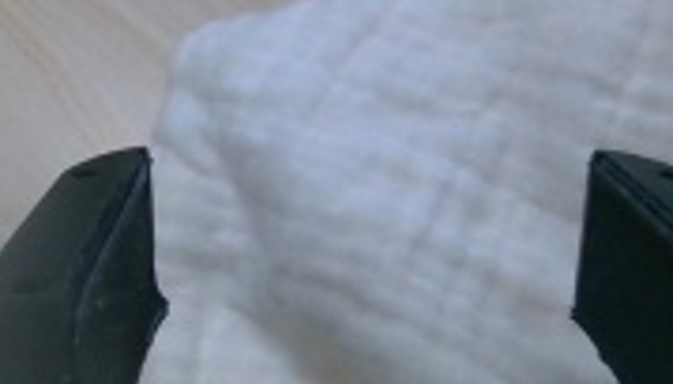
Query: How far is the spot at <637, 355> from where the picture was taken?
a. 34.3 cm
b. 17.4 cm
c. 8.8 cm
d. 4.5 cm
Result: c. 8.8 cm
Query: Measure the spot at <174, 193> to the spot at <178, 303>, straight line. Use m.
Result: 0.020 m
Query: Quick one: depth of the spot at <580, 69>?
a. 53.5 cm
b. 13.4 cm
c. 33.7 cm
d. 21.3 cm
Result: b. 13.4 cm
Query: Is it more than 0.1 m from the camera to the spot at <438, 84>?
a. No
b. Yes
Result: b. Yes
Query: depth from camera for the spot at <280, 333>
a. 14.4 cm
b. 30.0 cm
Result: a. 14.4 cm
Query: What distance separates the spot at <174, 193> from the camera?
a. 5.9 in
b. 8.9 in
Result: a. 5.9 in
